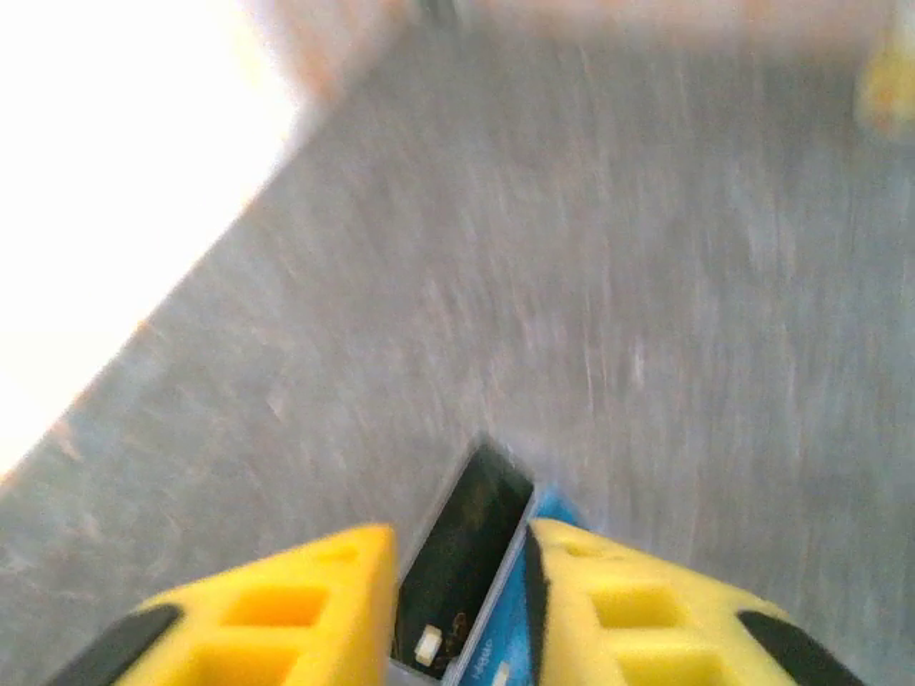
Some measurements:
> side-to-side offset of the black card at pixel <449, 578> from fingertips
0.3 centimetres to the left
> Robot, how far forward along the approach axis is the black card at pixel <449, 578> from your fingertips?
8.9 centimetres
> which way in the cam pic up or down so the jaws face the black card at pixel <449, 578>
down
